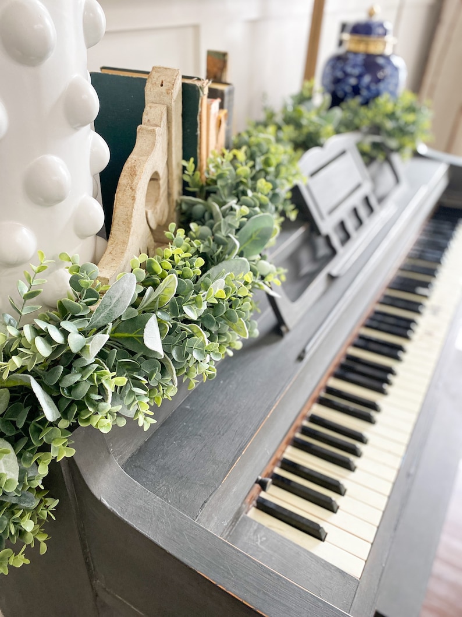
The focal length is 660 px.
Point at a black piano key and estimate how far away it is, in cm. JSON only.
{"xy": [291, 518], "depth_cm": 80.4}
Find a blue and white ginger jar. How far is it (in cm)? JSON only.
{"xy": [365, 64], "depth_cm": 135.4}
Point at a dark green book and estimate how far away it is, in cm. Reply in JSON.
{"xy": [130, 117], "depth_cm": 72.5}
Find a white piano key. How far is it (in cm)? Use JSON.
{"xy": [329, 521], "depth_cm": 82.7}
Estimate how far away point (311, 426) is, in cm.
96.4
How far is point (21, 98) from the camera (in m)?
0.58
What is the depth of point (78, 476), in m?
0.65
